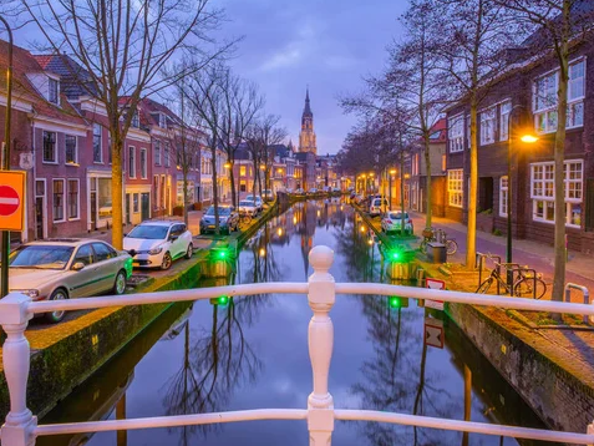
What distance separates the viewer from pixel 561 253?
30.8ft

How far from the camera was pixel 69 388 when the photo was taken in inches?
310

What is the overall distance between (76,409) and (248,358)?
3911mm

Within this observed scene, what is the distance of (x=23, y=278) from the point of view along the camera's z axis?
30.8 feet

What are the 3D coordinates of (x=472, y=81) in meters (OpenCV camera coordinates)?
(5.23, -4.22, 14.68)

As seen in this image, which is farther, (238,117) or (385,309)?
(238,117)

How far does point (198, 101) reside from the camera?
93.5 ft

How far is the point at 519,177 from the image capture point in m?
23.5

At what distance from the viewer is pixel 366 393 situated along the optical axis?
9.09 meters

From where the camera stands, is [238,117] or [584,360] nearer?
[584,360]

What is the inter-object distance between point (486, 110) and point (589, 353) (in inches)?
429

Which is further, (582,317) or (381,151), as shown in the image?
(381,151)

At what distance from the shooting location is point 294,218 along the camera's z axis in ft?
154

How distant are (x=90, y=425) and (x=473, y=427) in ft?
6.25

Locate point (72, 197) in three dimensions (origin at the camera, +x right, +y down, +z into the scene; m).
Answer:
(-11.62, -1.32, 24.96)

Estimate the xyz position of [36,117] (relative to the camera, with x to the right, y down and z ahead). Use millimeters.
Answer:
(-11543, -4665, 21235)

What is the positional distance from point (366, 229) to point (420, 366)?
2612 cm

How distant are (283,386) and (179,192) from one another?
36339mm

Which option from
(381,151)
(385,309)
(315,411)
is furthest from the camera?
(381,151)

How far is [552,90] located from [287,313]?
15.7 meters

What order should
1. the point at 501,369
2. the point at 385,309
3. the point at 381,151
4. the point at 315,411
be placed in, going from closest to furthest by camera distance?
the point at 315,411 → the point at 501,369 → the point at 385,309 → the point at 381,151

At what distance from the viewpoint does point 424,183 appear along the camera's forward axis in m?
44.6

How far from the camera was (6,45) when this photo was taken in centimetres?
2303
